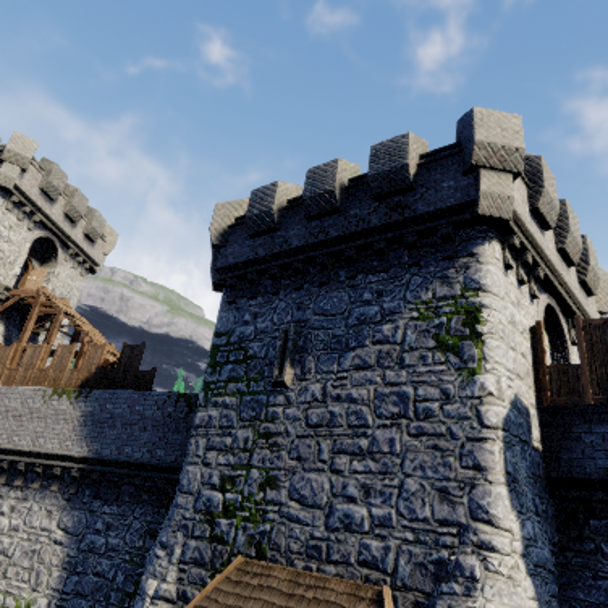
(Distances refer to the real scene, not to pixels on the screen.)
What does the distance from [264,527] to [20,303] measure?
72.8 feet

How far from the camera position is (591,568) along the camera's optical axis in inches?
479

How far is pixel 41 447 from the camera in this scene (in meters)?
21.7

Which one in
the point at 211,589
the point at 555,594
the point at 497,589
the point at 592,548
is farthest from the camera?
the point at 211,589

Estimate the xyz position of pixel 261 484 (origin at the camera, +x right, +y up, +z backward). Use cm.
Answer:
(-113, -466, -1448)

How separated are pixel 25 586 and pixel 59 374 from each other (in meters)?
7.99

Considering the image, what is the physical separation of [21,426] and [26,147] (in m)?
15.0

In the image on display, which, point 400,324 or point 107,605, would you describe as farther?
point 107,605

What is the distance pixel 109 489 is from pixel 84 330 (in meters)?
8.42

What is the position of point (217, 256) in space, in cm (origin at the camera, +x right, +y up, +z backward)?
(-317, 186, -1899)

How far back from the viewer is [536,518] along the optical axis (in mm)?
11185

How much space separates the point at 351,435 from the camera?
43.5 feet

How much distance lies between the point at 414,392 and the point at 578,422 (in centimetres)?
398

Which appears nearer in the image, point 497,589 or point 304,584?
point 497,589

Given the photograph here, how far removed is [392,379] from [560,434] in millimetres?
4147

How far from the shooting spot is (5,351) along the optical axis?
85.3 ft

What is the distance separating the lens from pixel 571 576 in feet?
40.5

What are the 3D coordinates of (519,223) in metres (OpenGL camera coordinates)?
(5.68, 2.16, -13.42)

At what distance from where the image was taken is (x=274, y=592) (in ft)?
41.4

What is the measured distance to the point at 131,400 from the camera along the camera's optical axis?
20856 millimetres

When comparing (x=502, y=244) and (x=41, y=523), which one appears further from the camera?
(x=41, y=523)

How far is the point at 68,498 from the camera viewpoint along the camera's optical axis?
20.8 meters

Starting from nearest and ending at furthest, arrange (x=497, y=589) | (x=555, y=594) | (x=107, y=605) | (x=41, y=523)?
(x=497, y=589) < (x=555, y=594) < (x=107, y=605) < (x=41, y=523)
